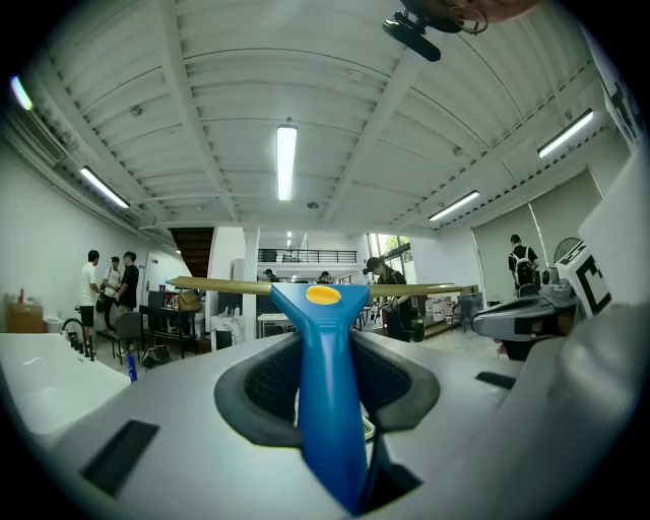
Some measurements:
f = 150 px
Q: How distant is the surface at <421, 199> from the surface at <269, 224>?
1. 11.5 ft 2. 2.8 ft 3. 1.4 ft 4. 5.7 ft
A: 1. 11.5 ft
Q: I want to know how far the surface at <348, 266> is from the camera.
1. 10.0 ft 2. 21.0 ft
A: 2. 21.0 ft
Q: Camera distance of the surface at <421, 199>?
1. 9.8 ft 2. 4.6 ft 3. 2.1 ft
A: 1. 9.8 ft
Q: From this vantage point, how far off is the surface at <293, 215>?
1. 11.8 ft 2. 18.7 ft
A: 1. 11.8 ft
